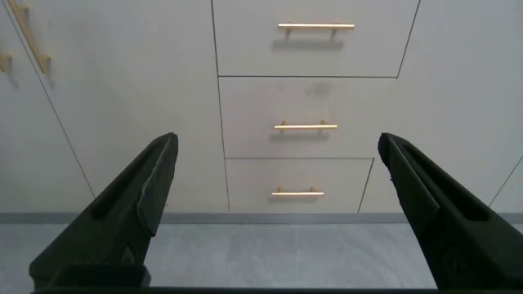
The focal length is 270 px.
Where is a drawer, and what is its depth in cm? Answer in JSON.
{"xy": [262, 50], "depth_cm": 55.6}
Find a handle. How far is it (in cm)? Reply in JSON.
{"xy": [41, 58], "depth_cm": 56.2}
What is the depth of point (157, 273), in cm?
76.3
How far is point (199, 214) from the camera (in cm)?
88.1
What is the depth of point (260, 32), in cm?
53.5
